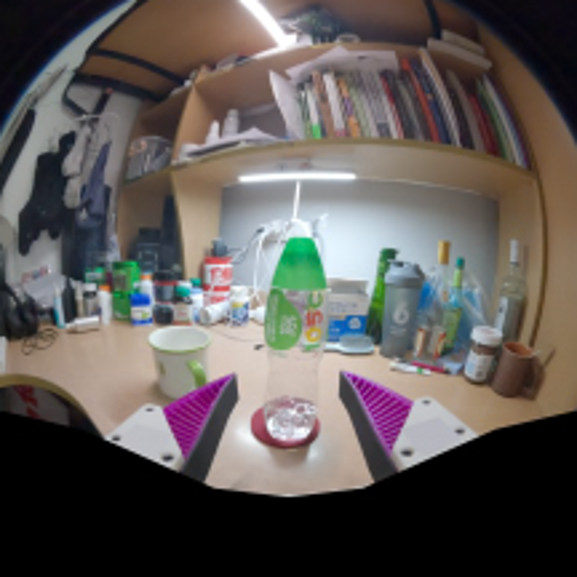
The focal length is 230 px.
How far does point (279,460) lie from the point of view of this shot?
20.5 cm

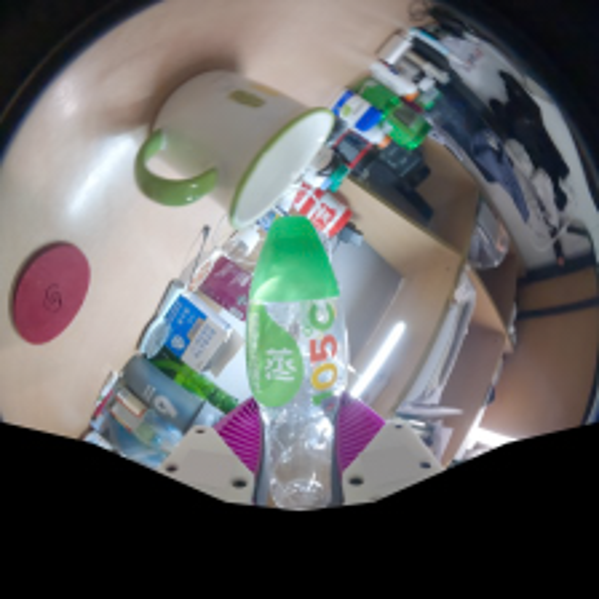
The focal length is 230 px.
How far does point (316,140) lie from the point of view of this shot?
13.4 cm

